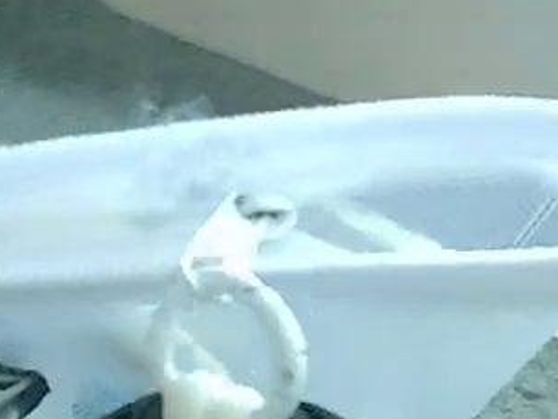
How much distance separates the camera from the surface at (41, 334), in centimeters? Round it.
About 14 centimeters from the camera.
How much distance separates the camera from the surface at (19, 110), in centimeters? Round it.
About 58 centimeters from the camera.
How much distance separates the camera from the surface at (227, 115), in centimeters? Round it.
About 59 centimeters from the camera.
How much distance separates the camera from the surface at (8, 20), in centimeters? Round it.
About 71 centimeters from the camera.
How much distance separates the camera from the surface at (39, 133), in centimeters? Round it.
About 55 centimeters from the camera.
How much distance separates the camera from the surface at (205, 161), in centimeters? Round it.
About 12 centimeters from the camera.
